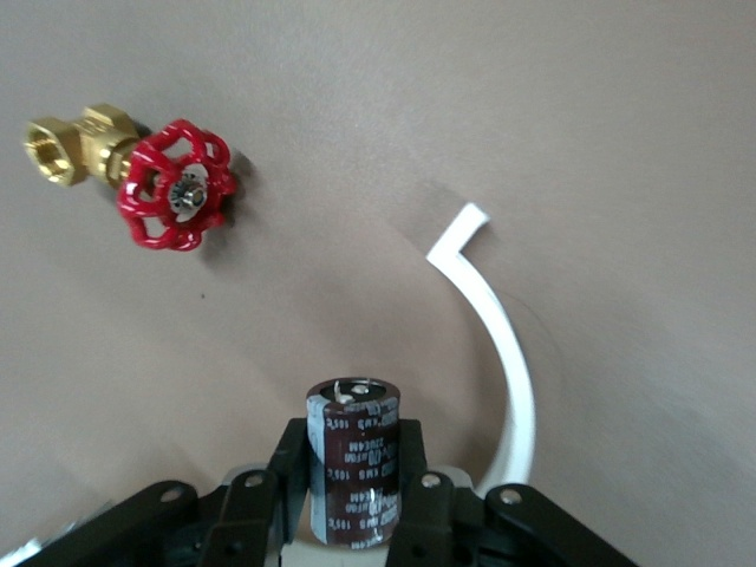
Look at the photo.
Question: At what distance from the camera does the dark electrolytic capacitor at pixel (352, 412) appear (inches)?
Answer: About 5.3 inches.

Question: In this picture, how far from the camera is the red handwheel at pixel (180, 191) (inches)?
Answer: About 6.5 inches.

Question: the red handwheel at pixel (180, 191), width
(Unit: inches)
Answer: About 1.5 inches.

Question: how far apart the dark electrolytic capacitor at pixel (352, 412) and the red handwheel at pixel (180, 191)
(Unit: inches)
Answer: About 4.0 inches.

